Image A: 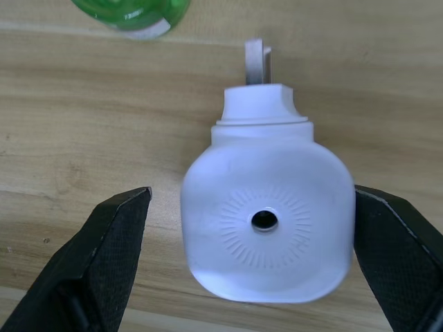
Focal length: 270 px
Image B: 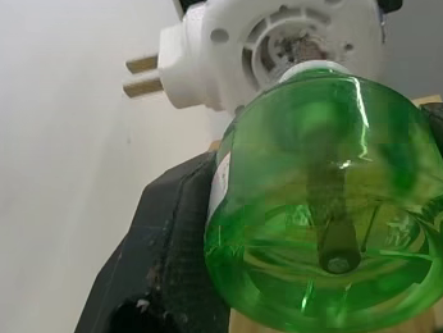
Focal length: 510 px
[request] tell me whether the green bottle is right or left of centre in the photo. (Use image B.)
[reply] right
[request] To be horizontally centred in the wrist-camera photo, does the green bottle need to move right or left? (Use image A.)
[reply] right
